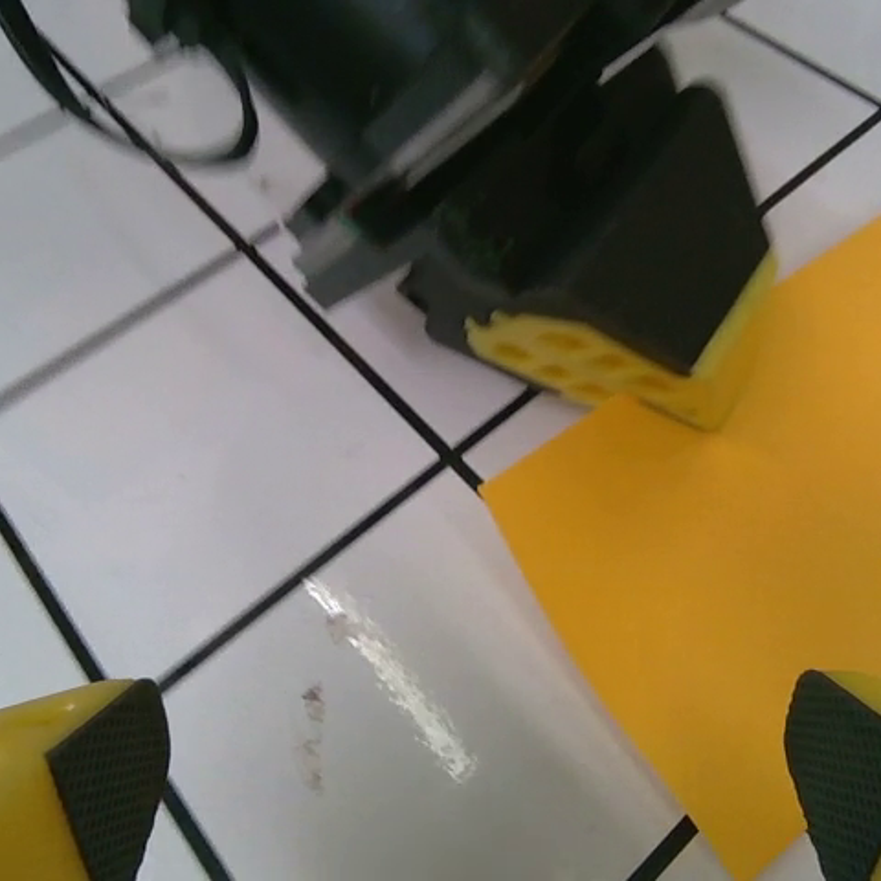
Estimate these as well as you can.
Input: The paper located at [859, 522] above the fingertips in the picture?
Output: Yes.
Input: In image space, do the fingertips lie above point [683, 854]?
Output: Yes.
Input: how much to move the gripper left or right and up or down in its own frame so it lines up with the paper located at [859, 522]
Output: Right by 0.096 m / down by 0.023 m.
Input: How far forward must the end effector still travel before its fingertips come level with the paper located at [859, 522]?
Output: ~0.083 m.
